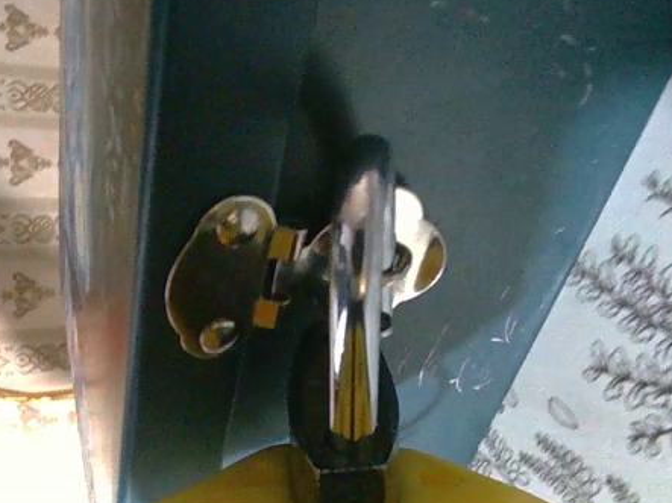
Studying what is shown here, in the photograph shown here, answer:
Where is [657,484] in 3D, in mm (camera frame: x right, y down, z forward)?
(50, 36, 90)

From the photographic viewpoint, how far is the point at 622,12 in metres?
0.076

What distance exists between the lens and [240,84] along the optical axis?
0.062 metres

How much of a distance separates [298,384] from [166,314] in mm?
20

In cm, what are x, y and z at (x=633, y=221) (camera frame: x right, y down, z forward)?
(4.7, -0.5, 9.3)

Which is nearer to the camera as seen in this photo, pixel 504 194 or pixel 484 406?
pixel 504 194

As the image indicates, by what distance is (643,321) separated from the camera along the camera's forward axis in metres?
0.092

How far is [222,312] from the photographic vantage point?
0.262ft

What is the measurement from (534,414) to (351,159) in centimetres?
7.1

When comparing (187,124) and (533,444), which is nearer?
(187,124)

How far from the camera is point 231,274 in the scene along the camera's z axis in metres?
0.077

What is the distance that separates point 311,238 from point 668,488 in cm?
6.7

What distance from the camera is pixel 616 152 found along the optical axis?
0.299 feet

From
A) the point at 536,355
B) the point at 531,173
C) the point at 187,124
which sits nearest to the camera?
the point at 187,124

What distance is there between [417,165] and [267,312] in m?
0.028

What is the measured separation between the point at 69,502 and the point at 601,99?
2.414 feet

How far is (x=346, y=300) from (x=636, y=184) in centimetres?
5.3

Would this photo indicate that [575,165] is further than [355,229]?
Yes

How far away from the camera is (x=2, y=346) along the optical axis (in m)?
0.628

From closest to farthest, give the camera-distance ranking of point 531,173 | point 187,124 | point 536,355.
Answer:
point 187,124, point 531,173, point 536,355

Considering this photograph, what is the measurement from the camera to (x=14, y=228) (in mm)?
631

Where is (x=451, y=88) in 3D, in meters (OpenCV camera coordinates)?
(0.014, -0.020, 0.072)

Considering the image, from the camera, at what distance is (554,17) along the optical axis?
7.2cm
